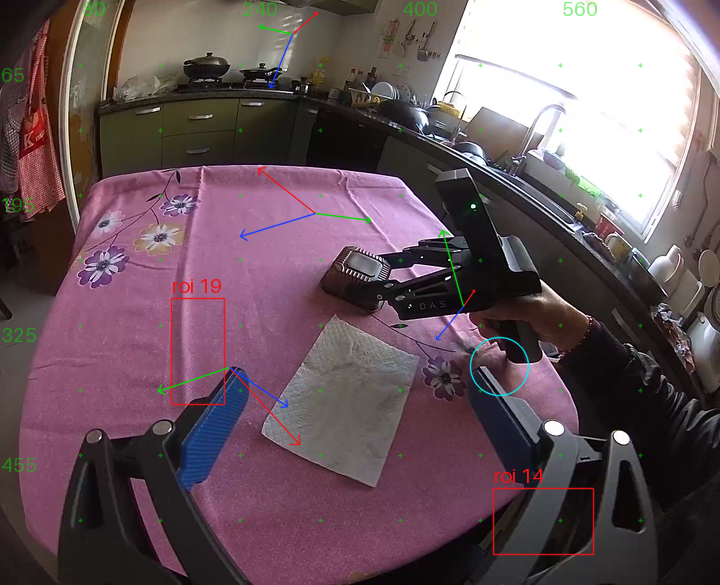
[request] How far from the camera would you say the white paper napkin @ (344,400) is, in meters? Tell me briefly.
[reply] It's about 0.202 m away.
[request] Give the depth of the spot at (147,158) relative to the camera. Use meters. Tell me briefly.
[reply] The depth is 1.100 m.
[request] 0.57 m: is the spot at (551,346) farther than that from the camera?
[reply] No
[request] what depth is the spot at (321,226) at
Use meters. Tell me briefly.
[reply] Close to 0.378 m.
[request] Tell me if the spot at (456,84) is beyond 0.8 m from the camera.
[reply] Yes
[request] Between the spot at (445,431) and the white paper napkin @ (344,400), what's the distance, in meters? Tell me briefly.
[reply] Just about 0.090 m.
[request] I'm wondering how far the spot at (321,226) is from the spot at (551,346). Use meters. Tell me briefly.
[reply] About 0.455 m, straight-line.
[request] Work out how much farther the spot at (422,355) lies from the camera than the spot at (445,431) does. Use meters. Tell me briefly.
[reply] It's 0.056 m farther away.
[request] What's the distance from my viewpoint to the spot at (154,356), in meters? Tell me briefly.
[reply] Looks like 0.176 m.
